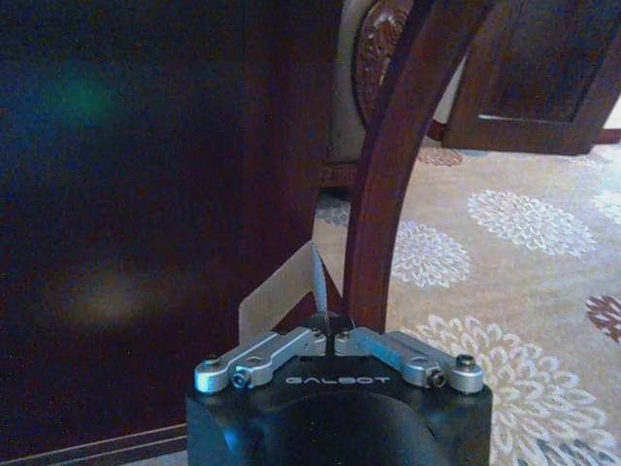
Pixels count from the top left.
Input: If you stretched a string from point (532, 281) straight to point (499, 234), how long would it be in cm? Just the number.
Output: 23.9
Input: Point (499, 234) vs point (116, 450): is the first one farther from the camera? Return a boolean.
Output: True
Input: Looking at this photo, what's the depth of point (392, 181) in cm? Just the number.
Output: 51.2
